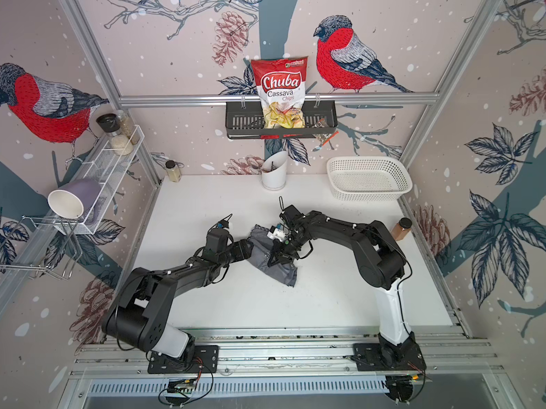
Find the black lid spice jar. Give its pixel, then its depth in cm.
(110, 123), 79.1 cm
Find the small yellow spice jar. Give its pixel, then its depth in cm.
(173, 170), 118.1 cm
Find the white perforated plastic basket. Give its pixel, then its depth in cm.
(356, 177), 123.1 cm
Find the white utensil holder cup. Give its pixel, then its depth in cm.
(274, 171), 108.6 cm
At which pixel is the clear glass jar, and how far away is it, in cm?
(128, 128), 86.7 cm
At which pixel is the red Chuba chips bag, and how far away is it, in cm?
(280, 82), 81.9 cm
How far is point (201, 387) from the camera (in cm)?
70.9
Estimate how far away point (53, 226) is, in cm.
63.4
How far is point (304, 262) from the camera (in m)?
0.947
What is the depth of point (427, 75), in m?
0.914
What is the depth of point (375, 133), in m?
1.126
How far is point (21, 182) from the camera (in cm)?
61.1
